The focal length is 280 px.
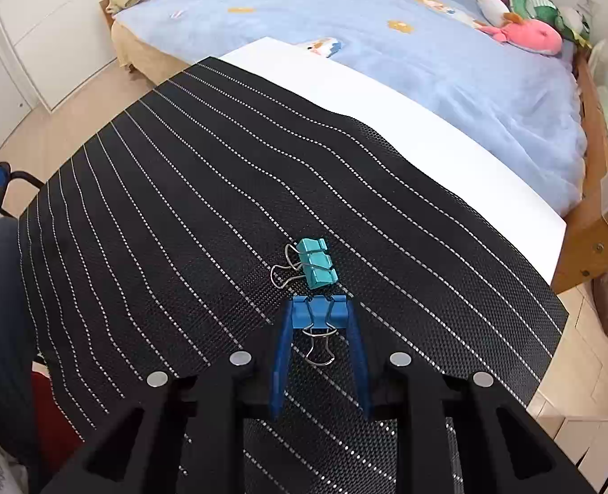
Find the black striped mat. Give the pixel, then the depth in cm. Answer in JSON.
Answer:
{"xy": [183, 200], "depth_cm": 17.1}

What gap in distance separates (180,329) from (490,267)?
0.613 feet

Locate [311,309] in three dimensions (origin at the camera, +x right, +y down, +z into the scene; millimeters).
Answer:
(3, 28, 121)

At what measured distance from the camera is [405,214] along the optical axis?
0.16m

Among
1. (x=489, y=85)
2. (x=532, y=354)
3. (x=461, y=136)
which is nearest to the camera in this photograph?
(x=532, y=354)

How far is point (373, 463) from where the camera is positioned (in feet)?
0.34

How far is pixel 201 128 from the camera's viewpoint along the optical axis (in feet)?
0.66

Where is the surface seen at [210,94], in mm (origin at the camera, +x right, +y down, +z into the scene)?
(-90, -143, 222)

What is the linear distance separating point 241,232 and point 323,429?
0.382ft

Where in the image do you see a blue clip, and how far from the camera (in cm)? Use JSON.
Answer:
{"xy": [318, 313], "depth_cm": 11.9}

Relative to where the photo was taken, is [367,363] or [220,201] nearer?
[367,363]

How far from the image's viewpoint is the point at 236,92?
0.22 m

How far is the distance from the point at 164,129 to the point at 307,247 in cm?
17.3

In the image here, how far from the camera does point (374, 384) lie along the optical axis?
0.07 meters

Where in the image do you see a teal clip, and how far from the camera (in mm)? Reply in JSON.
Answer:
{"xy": [316, 263], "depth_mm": 142}

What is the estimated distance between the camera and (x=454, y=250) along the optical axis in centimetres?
14.9

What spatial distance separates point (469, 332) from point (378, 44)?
44.8 centimetres

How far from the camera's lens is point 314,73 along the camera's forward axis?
229mm

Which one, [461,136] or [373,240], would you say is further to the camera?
[461,136]

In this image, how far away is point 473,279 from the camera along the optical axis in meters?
0.14
